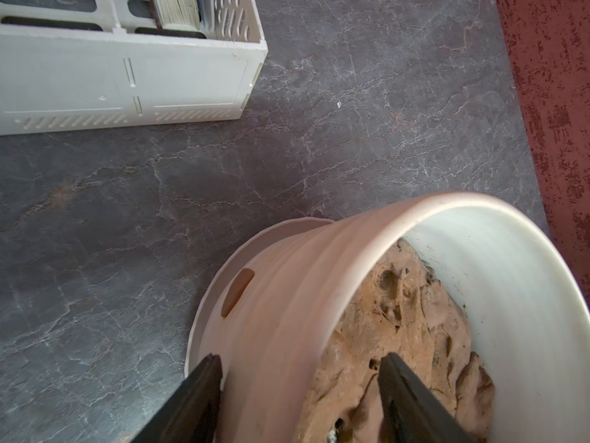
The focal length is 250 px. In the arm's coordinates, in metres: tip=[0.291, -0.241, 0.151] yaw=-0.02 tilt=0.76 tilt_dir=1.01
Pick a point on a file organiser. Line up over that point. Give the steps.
File organiser: pixel (60, 85)
Spot straight below the gripper: (230, 311)
Error right in the picture: about -0.112 m
Error up in the picture: about 0.132 m
Picture right, in the arm's axes = (cos(yaw), sin(yaw)) = (cos(-0.02), sin(-0.02)) = (1.000, -0.020)
Picture up, in the arm's axes = (-sin(yaw), cos(yaw)) = (0.020, 1.000)
Move = error right * picture right + error up * picture up = -0.112 * (1.000, -0.020) + 0.132 * (0.020, 1.000) = (-0.109, 0.134) m
Goal = tip + move = (0.291, -0.241) + (-0.109, 0.134) = (0.182, -0.107) m
Length of the move = sqrt((-0.109)^2 + 0.134^2) = 0.173 m
Lined up before the move (within 0.02 m)? 0.173 >= 0.02, so no
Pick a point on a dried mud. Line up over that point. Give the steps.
Dried mud: pixel (408, 322)
Spot straight below the gripper: (230, 311)
Error right in the picture: about 0.088 m
Error up in the picture: about 0.003 m
Picture right, in the arm's axes = (cos(yaw), sin(yaw)) = (cos(-0.02), sin(-0.02)) = (1.000, -0.020)
Picture up, in the arm's axes = (-sin(yaw), cos(yaw)) = (0.020, 1.000)
Move = error right * picture right + error up * picture up = 0.088 * (1.000, -0.020) + 0.003 * (0.020, 1.000) = (0.088, 0.001) m
Goal = tip + move = (0.291, -0.241) + (0.088, 0.001) = (0.379, -0.240) m
Length of the move = sqrt(0.088^2 + 0.001^2) = 0.088 m
Lined up before the move (within 0.02 m)? 0.088 >= 0.02, so no
